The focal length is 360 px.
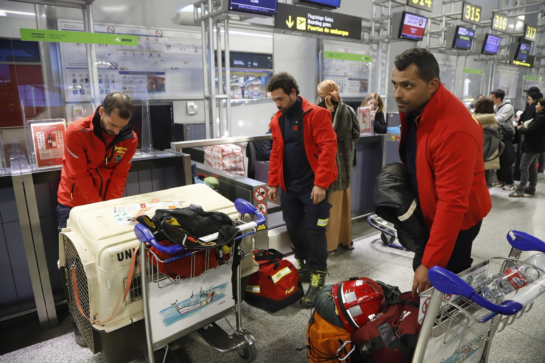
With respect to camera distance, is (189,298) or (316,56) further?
(316,56)

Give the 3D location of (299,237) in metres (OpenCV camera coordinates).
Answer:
(0.23, 0.46, 2.99)

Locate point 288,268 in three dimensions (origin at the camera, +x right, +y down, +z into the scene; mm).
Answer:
(127, 666, 2764)

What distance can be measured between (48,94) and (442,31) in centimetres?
833

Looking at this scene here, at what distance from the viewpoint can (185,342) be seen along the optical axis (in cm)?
232

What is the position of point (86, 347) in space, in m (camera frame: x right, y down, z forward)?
(-1.19, 1.07, 2.30)

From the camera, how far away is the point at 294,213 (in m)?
2.90

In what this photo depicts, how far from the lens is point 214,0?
473 cm

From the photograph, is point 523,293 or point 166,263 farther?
point 166,263

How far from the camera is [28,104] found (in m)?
2.59

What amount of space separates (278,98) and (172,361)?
184 cm

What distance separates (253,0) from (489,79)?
8.94 metres

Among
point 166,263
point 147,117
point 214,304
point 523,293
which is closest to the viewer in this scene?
point 523,293

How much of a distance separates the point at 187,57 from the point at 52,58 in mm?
3627

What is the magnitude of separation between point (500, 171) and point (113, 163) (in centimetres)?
558

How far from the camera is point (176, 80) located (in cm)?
607

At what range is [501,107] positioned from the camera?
6184mm

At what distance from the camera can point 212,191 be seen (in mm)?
2117

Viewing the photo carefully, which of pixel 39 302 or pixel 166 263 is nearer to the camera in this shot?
pixel 166 263

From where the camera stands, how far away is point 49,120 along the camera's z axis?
8.73ft

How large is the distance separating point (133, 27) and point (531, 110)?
272 inches

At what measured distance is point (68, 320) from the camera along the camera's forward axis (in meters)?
2.65

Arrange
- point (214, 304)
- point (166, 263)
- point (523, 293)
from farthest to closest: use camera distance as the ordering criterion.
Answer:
1. point (214, 304)
2. point (166, 263)
3. point (523, 293)
